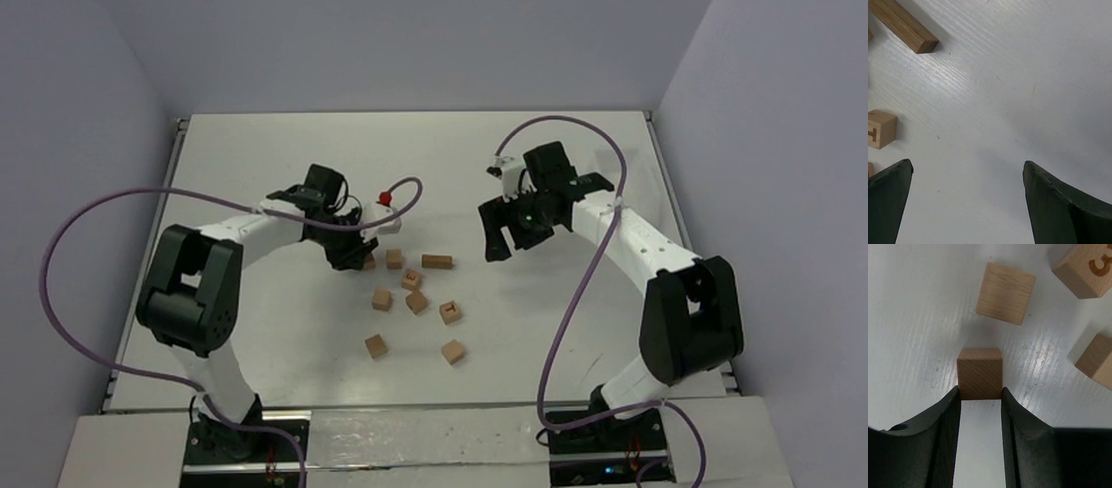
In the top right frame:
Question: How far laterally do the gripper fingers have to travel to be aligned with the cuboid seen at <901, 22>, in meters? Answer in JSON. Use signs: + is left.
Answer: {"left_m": 0.056}

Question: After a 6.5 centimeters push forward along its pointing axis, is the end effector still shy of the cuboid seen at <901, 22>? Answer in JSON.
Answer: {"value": true}

